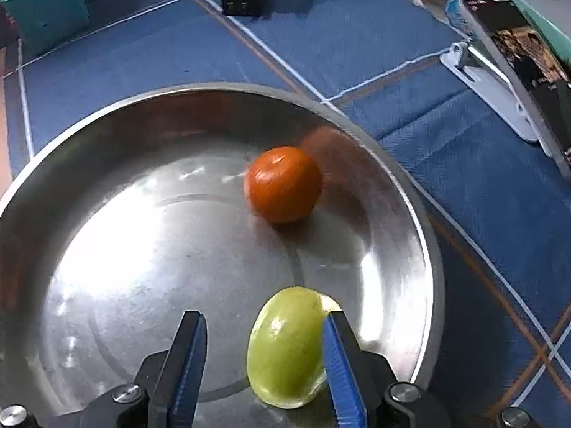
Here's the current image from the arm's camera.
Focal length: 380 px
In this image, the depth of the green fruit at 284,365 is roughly 5 inches.
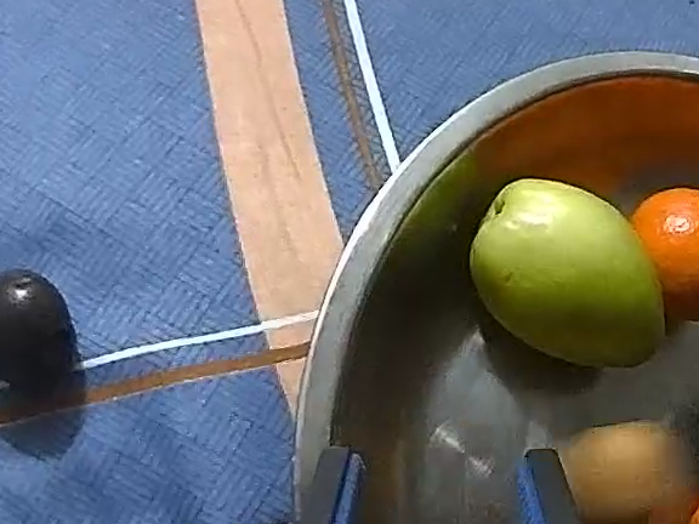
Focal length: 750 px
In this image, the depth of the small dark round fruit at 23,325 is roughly 5 inches.
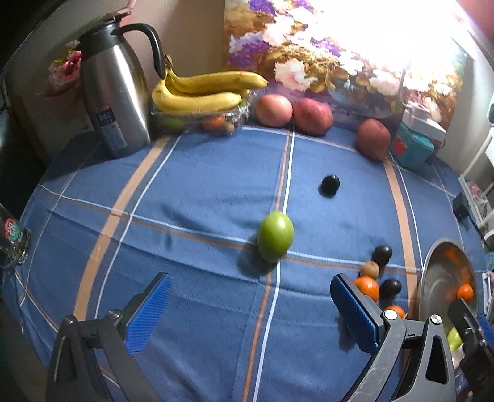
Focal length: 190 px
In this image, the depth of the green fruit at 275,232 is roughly 7 inches.
